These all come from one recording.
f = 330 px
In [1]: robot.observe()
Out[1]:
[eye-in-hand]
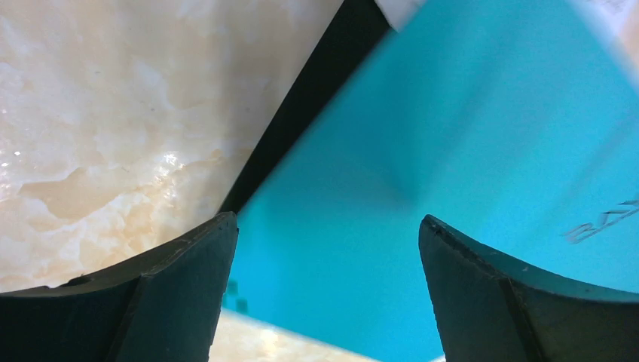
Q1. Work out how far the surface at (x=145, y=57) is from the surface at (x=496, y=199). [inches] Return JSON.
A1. {"estimate_in": 9.1}

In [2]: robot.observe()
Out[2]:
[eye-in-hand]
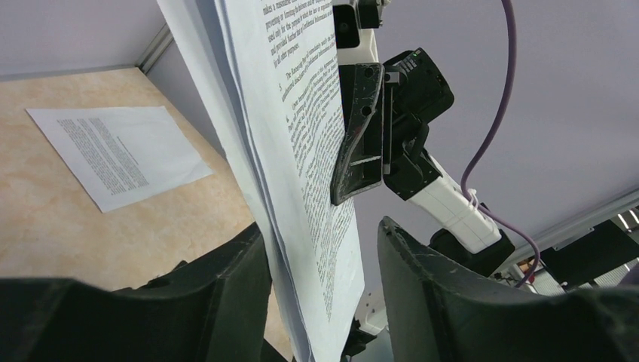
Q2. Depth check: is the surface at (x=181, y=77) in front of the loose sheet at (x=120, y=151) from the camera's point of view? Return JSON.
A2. {"estimate": false}

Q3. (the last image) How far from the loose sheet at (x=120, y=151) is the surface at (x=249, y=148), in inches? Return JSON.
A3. {"estimate_in": 24.7}

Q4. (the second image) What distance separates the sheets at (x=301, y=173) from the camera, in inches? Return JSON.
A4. {"estimate_in": 6.4}

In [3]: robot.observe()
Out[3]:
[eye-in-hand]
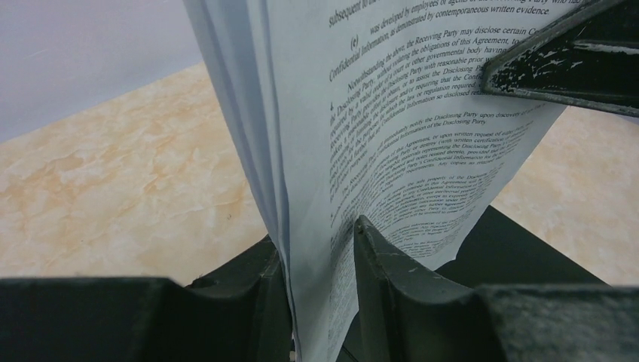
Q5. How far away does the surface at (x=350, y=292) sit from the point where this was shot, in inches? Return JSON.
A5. {"estimate_in": 7.1}

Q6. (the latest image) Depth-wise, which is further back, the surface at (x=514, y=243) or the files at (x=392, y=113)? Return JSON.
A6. {"estimate": "surface at (x=514, y=243)"}

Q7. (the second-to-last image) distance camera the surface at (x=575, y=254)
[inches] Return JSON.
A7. {"estimate_in": 36.5}

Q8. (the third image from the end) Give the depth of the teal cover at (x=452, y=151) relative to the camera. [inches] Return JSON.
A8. {"estimate_in": 8.3}

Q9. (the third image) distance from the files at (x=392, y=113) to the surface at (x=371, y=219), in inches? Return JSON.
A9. {"estimate_in": 2.3}

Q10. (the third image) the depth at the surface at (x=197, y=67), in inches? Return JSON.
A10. {"estimate_in": 19.9}

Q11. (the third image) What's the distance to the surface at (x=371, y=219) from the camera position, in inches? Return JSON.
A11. {"estimate_in": 6.7}

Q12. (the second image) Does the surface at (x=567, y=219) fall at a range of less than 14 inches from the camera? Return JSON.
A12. {"estimate": false}

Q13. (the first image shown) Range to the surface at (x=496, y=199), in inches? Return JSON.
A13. {"estimate_in": 8.9}

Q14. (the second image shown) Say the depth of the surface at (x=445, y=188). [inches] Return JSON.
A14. {"estimate_in": 16.7}

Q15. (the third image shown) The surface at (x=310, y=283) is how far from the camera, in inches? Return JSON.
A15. {"estimate_in": 4.9}

